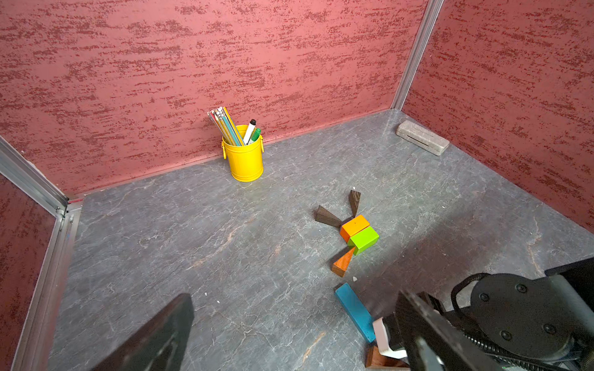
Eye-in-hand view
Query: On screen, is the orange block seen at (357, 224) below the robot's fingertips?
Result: no
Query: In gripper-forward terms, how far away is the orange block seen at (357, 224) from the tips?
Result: roughly 31.9 cm
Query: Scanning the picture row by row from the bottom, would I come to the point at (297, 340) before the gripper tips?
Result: yes
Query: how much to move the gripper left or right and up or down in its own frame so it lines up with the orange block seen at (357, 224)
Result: right 14.2 cm, down 20.2 cm
